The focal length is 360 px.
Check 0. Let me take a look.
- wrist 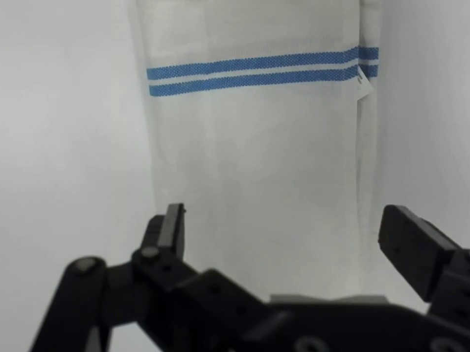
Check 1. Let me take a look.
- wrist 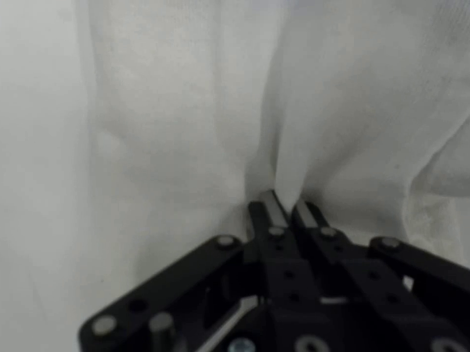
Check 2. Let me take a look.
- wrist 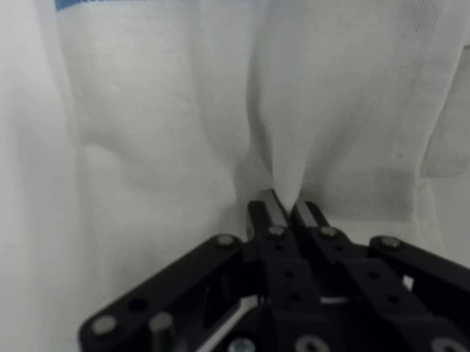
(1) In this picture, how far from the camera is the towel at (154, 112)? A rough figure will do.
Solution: approximately 16 centimeters
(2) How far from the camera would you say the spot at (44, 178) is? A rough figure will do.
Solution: approximately 18 centimeters
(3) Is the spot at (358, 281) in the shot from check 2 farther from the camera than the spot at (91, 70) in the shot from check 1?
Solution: no
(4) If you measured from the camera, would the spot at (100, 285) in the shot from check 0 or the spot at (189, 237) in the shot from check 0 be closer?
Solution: the spot at (100, 285) in the shot from check 0
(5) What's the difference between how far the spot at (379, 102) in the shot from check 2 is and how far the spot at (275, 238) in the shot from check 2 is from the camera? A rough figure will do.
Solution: approximately 3 centimeters
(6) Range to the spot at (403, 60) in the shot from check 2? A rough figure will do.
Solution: approximately 16 centimeters
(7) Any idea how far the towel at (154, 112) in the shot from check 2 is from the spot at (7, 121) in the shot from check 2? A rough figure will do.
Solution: approximately 8 centimeters
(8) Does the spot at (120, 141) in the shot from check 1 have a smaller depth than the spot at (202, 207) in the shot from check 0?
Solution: yes
